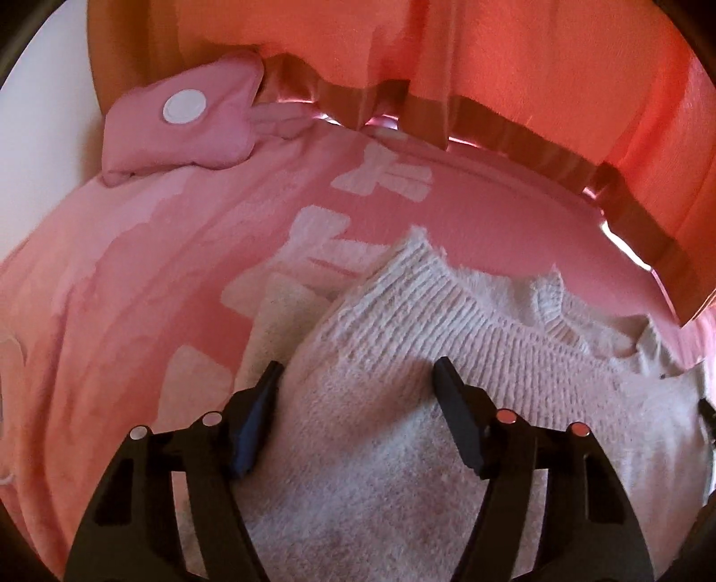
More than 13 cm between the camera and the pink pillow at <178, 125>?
yep
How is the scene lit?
Backlit, with a warm reddish tint
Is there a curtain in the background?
Yes, there is.
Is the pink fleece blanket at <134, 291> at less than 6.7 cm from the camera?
nope
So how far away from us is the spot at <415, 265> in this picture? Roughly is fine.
14 cm
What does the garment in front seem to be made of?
Fuzzy, ribbed knit fabric
